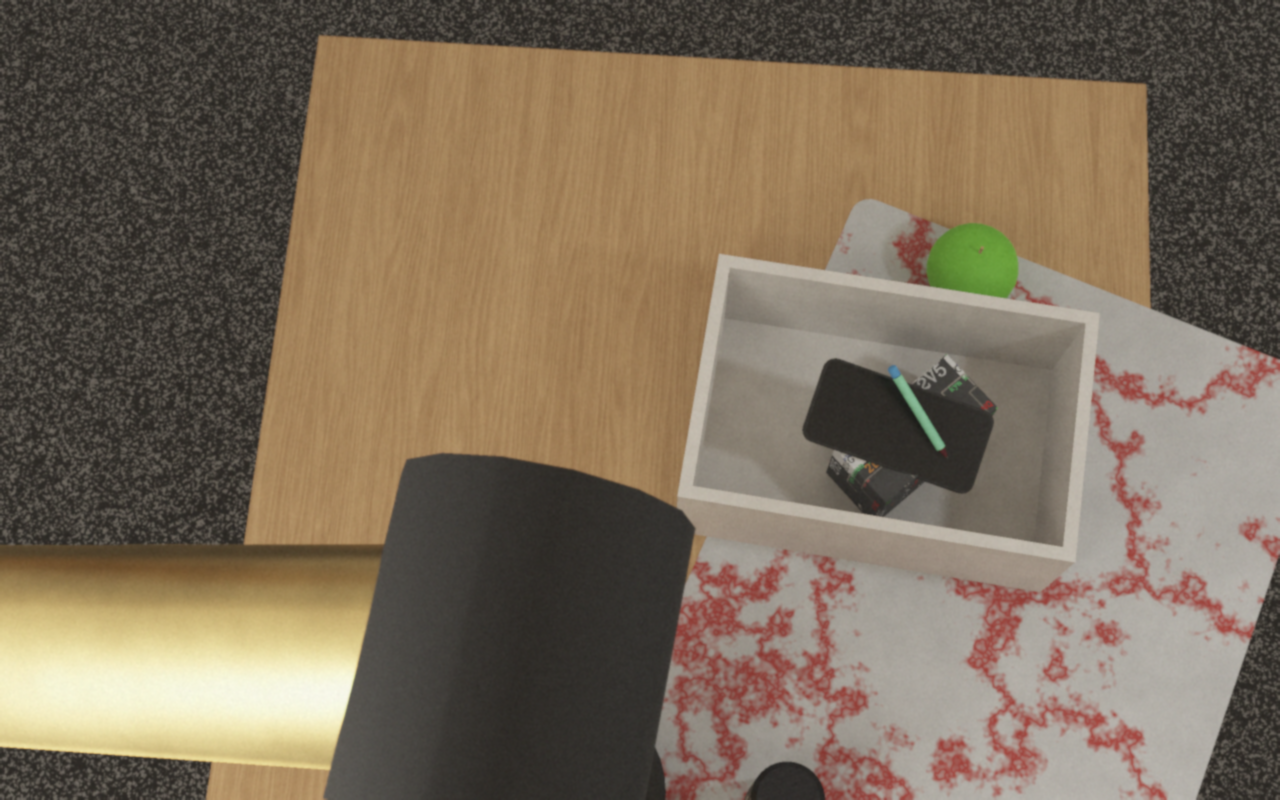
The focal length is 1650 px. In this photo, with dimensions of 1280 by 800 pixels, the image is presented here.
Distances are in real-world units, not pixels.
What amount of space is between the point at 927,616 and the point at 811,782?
22.3 cm

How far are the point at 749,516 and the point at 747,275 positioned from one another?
0.193 m

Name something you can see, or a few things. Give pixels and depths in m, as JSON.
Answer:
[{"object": "phone", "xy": [892, 428], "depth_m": 1.290}]

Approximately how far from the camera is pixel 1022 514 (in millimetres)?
1357

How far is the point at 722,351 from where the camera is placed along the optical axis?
1403 millimetres

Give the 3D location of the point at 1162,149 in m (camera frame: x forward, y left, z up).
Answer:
(2.233, -0.708, 0.339)

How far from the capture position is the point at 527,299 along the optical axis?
142.4 cm

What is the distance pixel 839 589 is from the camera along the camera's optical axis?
4.410 ft

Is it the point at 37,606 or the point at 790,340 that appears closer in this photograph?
the point at 37,606

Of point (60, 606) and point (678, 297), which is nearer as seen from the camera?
point (60, 606)

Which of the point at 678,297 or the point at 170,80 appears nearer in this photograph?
the point at 678,297

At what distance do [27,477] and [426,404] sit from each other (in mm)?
948

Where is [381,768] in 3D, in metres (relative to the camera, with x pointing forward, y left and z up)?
(0.532, 0.083, -0.119)

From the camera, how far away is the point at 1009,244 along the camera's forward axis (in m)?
1.369

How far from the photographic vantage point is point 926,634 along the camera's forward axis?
1.332 m

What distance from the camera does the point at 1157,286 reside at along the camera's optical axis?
217.4 cm

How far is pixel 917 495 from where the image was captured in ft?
4.473

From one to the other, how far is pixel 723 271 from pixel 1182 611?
46.4 centimetres
